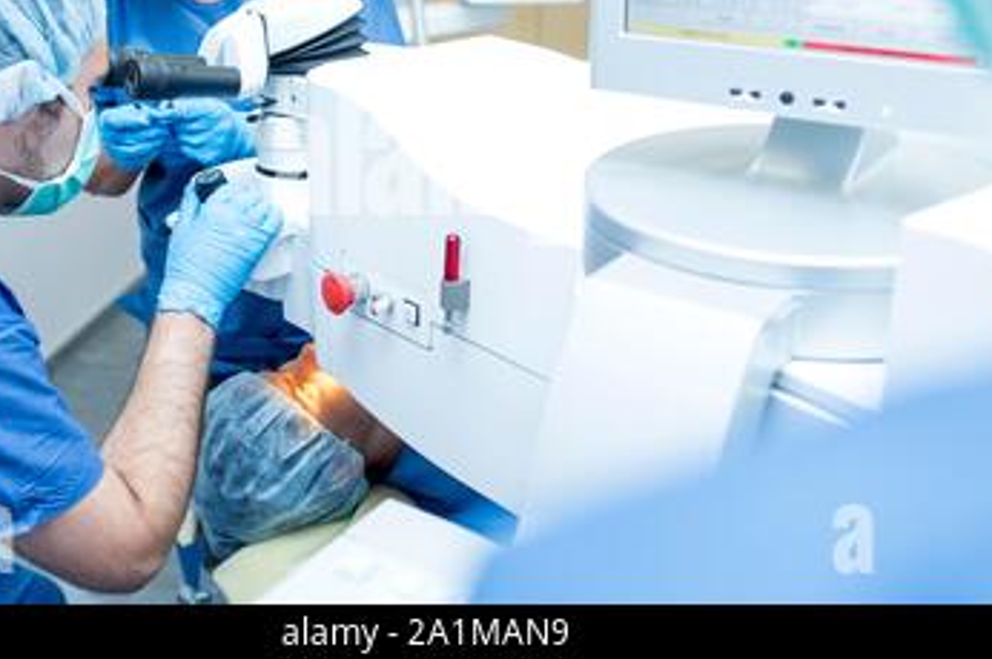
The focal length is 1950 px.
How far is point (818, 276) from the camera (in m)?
1.417
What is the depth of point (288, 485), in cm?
186.3
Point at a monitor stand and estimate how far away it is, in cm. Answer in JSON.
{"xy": [778, 204], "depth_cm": 150.8}
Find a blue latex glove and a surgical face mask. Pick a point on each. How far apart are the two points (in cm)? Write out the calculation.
Blue latex glove: at (216, 250), depth ~ 189.4 cm
Surgical face mask: at (38, 190), depth ~ 190.9 cm
Gap across the image ~ 18.5 cm
Depth gap = 190.9 - 189.4 = 1.5 cm
Straight-line distance = sqrt(gap across the image**2 + depth gap**2) = sqrt(18.5**2 + 1.5**2) = 18.6 cm
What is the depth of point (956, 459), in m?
1.160
